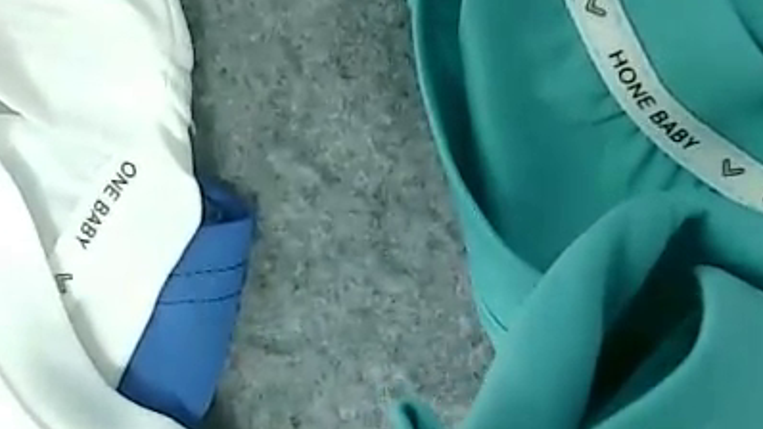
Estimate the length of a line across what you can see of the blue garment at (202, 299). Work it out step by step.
Physical size: about 5.3 cm
Edges: (158, 410), (243, 199)
Size in pixels = sqrt((243 - 158)^2 + (410 - 199)^2) = 227 px
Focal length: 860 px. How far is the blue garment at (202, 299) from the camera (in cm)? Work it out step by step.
Distance from the camera = focal length * physical size / size in pixels = 860 * 5.3 / 227 = 20.1 cm
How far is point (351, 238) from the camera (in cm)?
20.2
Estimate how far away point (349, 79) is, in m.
0.191
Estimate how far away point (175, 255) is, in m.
0.191
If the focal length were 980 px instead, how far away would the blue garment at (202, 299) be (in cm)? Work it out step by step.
Distance from the camera = focal length * physical size / size in pixels = 980 * 5.3 / 227 = 22.9 cm
